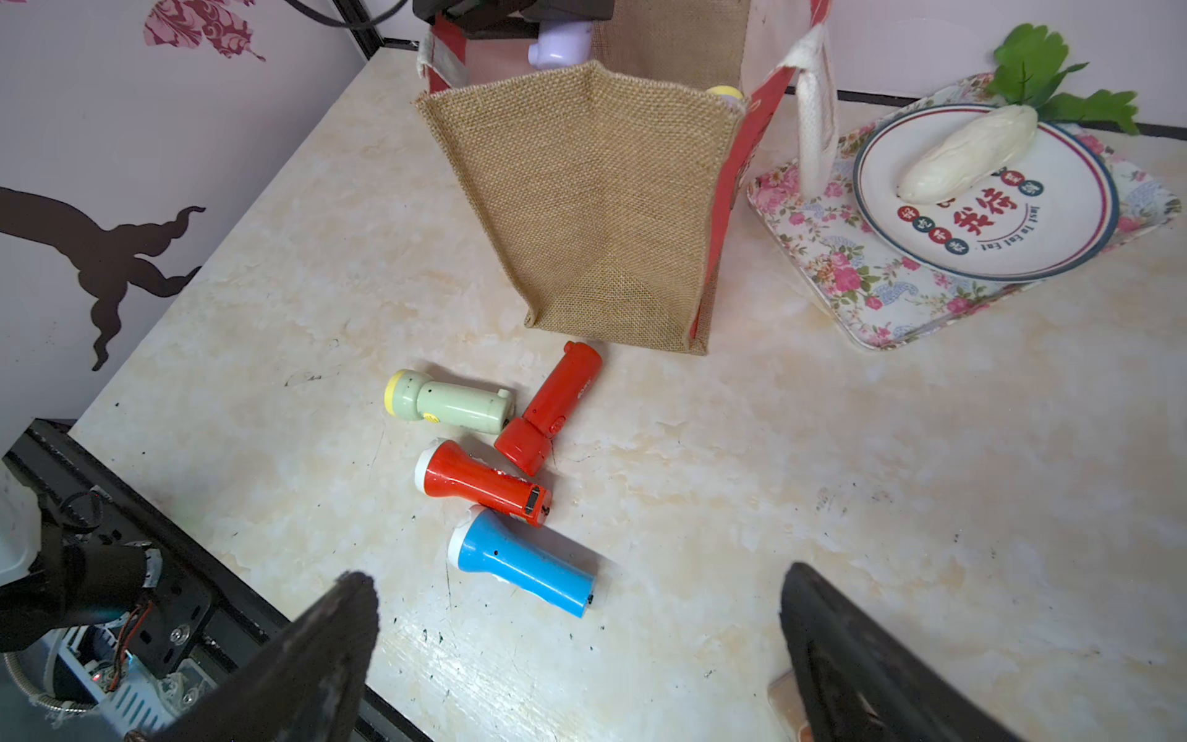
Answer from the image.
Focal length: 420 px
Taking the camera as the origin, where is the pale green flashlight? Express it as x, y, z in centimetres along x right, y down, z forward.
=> (-15.2, 3.6, 39.7)
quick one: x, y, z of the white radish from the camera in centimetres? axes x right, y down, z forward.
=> (37.2, -18.0, 37.2)
